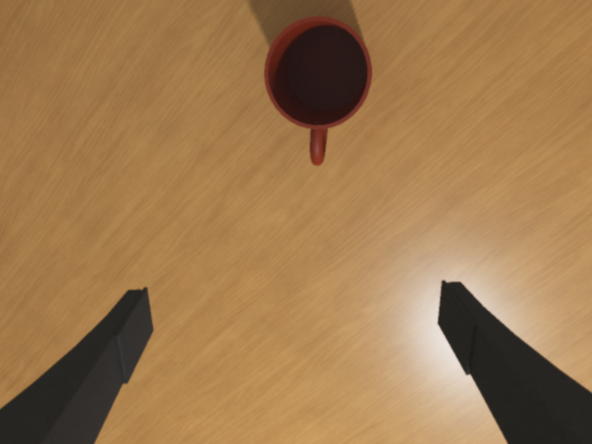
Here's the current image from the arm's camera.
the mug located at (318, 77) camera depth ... 39.9 cm
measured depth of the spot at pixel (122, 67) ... 42.4 cm
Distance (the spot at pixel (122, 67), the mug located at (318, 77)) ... 18.7 cm
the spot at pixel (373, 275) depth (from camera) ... 46.7 cm
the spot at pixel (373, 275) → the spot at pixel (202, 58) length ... 27.1 cm
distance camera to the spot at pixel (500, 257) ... 44.1 cm
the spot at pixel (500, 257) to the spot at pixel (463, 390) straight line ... 16.5 cm
